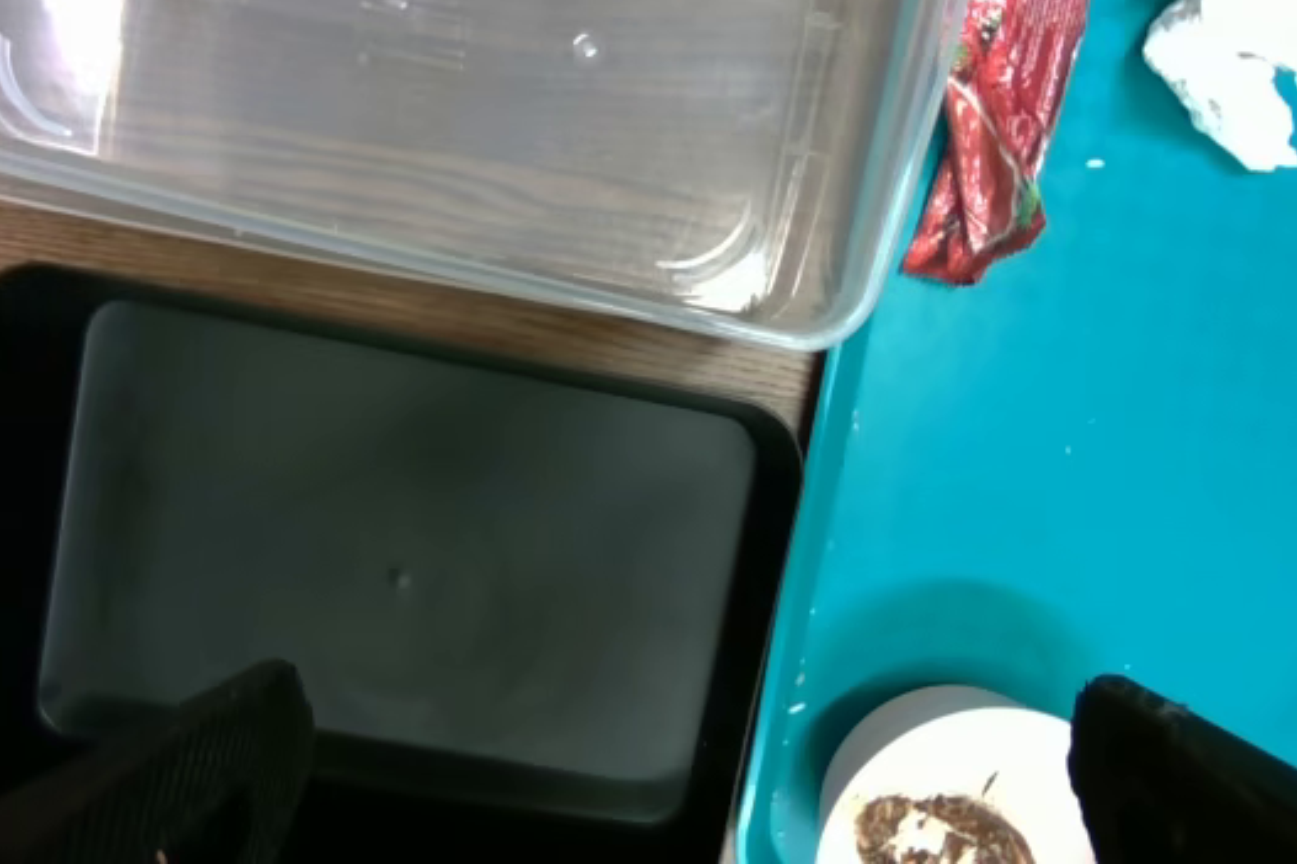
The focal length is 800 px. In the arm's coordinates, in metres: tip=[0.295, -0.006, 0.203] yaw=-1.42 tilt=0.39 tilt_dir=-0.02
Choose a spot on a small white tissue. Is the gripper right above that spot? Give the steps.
Small white tissue: at (1246, 28)
Where the gripper would land: (652, 468)
Offset right in the image: about 0.201 m
Offset up in the image: about 0.156 m
Image right, in the arm's axes = (cos(yaw), sin(yaw)) = (cos(-1.42), sin(-1.42)) = (0.150, -0.989)
Image up, in the arm's axes = (-sin(yaw), cos(yaw)) = (0.989, 0.150)
Move = offset right * image right + offset up * image up = 0.201 * (0.150, -0.989) + 0.156 * (0.989, 0.150) = (0.184, -0.175) m
New position = tip + move = (0.295, -0.006) + (0.184, -0.175) = (0.479, -0.181) m
Length of the move = sqrt(0.184^2 + (-0.175)^2) = 0.254 m
Lined up (within 0.02 m)? 0.254 >= 0.02, so no
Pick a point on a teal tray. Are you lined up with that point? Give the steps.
Teal tray: at (1143, 483)
Where the gripper would land: (652, 468)
Offset right in the image: about 0.193 m
Offset up in the image: about -0.006 m
Image right, in the arm's axes = (cos(yaw), sin(yaw)) = (cos(-1.42), sin(-1.42)) = (0.150, -0.989)
Image up, in the arm's axes = (-sin(yaw), cos(yaw)) = (0.989, 0.150)
Move = offset right * image right + offset up * image up = 0.193 * (0.150, -0.989) + (-0.006) * (0.989, 0.150) = (0.023, -0.192) m
New position = tip + move = (0.295, -0.006) + (0.023, -0.192) = (0.318, -0.198) m
Length of the move = sqrt(0.023^2 + (-0.192)^2) = 0.193 m
Lined up (within 0.02 m)? 0.193 >= 0.02, so no
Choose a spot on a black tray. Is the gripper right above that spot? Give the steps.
Black tray: at (481, 530)
Where the gripper would land: (652, 468)
Offset right in the image: about -0.065 m
Offset up in the image: about -0.024 m
Image right, in the arm's axes = (cos(yaw), sin(yaw)) = (cos(-1.42), sin(-1.42)) = (0.150, -0.989)
Image up, in the arm's axes = (-sin(yaw), cos(yaw)) = (0.989, 0.150)
Move = offset right * image right + offset up * image up = -0.065 * (0.150, -0.989) + (-0.024) * (0.989, 0.150) = (-0.033, 0.061) m
New position = tip + move = (0.295, -0.006) + (-0.033, 0.061) = (0.262, 0.055) m
Length of the move = sqrt((-0.033)^2 + 0.061^2) = 0.069 m
Lined up (within 0.02 m)? 0.069 >= 0.02, so no
